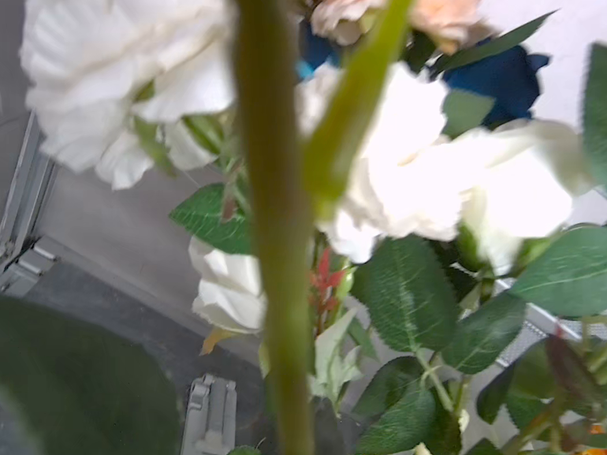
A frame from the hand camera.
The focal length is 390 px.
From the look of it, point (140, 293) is 22.9 inches from the camera.
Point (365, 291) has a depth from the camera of 6.1 inches.
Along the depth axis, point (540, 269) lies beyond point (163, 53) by 2.0 inches.
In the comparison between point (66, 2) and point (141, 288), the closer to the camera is point (66, 2).
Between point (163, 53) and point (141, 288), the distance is 21.7 inches.
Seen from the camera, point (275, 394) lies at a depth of 3.4 inches.
